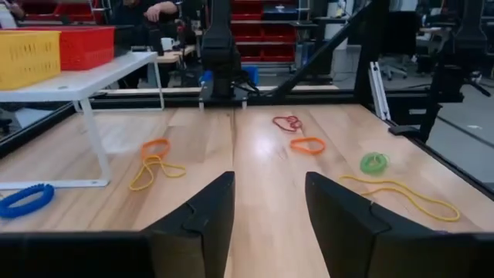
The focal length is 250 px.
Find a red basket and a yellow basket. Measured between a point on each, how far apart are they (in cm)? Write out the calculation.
Red basket: pixel (86, 42), depth ≈ 37.2 cm
Yellow basket: pixel (29, 47), depth ≈ 29.4 cm
Difference across the image ≈ 4.1 cm
Depth difference = 37.2 - 29.4 = 7.8 cm
Straight-line distance = √(difference across the image² + depth difference²) = √(4.1² + 7.8²) = 8.8 cm
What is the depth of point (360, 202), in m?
0.074
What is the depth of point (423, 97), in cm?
65.4
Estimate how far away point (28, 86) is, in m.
0.296
